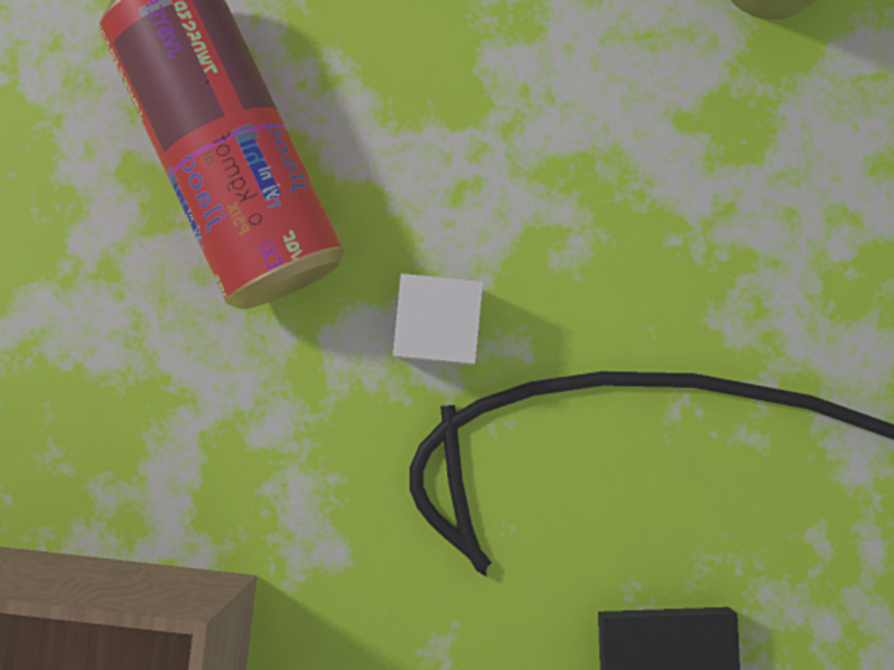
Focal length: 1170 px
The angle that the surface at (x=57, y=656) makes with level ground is 0°.
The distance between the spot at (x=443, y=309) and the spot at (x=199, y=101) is 12.7 centimeters.
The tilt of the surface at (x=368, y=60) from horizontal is 0°.
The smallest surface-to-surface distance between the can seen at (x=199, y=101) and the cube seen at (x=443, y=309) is 2.6 centimeters.
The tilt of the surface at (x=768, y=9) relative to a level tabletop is 85°.
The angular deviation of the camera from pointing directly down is 3°.
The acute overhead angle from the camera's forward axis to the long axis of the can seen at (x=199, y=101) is 22°.
